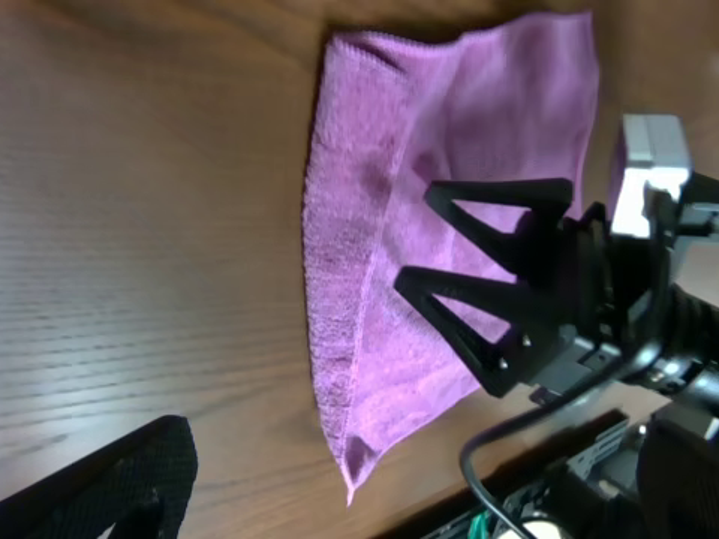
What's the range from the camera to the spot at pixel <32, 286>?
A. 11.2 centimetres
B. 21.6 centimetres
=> B.
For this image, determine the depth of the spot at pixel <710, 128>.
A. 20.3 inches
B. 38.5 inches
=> A.
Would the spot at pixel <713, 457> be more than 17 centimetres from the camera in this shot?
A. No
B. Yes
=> A.
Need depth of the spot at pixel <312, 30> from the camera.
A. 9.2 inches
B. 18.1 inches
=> A.
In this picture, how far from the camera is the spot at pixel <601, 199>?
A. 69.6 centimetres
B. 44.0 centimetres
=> B.
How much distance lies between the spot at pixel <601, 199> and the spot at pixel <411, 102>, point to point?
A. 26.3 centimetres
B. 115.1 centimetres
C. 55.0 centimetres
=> A.
